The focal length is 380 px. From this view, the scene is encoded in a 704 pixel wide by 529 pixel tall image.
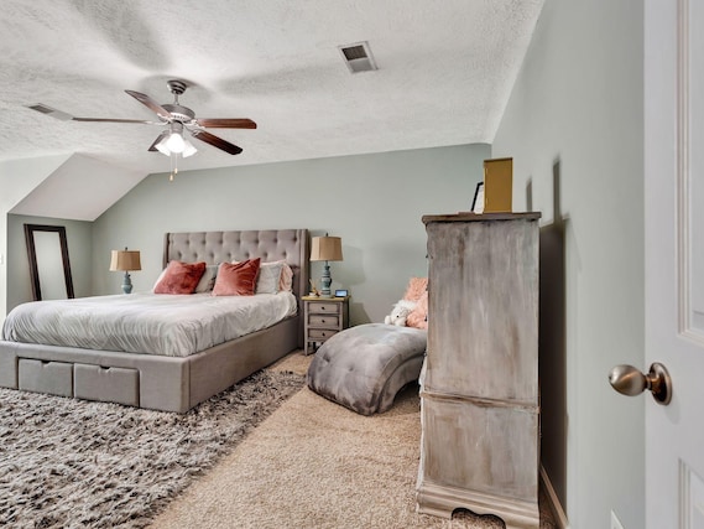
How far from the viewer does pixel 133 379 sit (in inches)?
103

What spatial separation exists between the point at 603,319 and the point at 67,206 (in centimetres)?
597

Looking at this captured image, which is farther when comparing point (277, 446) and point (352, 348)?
point (352, 348)

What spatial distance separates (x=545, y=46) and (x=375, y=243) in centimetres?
280

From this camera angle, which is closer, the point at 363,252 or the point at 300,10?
the point at 300,10

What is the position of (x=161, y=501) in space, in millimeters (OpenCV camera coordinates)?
(-849, 1050, 1634)

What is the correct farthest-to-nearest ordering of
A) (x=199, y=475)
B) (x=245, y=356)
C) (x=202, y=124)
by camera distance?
(x=245, y=356) → (x=202, y=124) → (x=199, y=475)

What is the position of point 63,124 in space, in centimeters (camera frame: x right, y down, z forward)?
(-269, -130, 339)

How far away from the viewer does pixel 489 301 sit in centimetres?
161

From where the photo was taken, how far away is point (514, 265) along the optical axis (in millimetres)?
1597

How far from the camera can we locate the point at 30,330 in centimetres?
289

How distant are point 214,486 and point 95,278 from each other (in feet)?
16.3

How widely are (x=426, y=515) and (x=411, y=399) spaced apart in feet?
4.19

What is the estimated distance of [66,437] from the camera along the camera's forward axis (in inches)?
85.3

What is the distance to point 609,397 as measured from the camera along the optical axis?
3.72ft

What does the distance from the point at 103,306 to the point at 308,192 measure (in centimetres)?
256

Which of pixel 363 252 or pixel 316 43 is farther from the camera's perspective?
pixel 363 252

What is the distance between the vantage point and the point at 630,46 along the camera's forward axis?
3.19 ft

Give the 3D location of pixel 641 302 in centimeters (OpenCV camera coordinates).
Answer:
(68, 9, 92)

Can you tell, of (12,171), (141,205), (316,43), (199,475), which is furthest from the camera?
(141,205)

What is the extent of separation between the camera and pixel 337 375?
2779 millimetres

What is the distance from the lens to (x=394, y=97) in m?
2.99

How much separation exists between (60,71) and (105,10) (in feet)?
2.95
